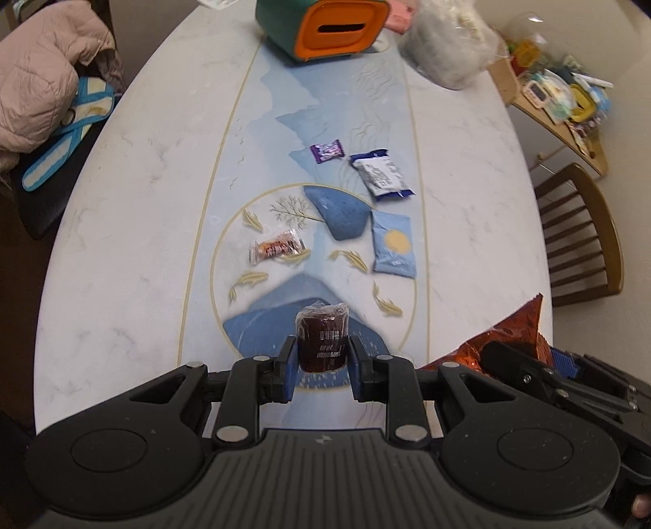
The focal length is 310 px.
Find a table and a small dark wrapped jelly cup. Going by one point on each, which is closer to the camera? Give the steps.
Table: pixel (122, 228), depth ~ 29.8 cm
Small dark wrapped jelly cup: pixel (322, 340), depth ~ 14.0 cm
Comparison: 14.0 < 29.8
Closer: small dark wrapped jelly cup
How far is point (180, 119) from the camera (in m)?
0.353
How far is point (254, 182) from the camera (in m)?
0.359
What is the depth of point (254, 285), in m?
0.327
